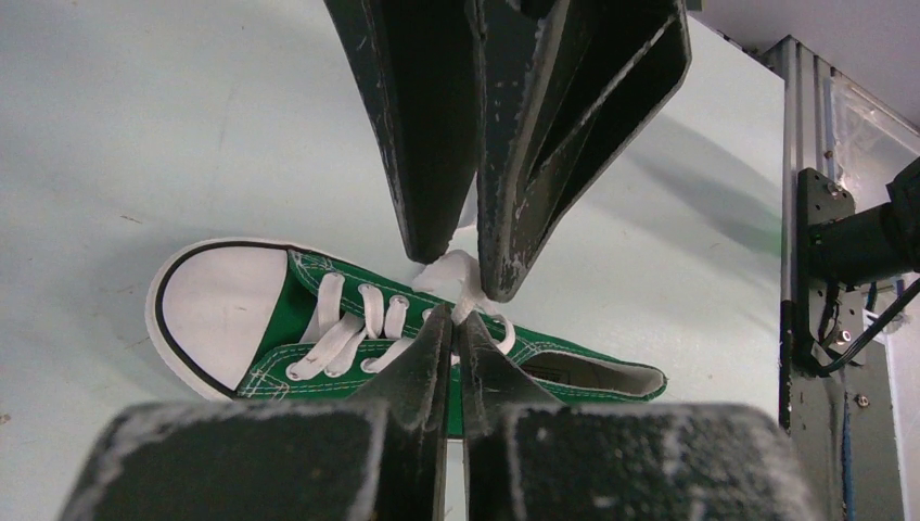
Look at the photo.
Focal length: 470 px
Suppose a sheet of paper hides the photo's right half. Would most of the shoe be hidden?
No
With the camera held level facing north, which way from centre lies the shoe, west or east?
West
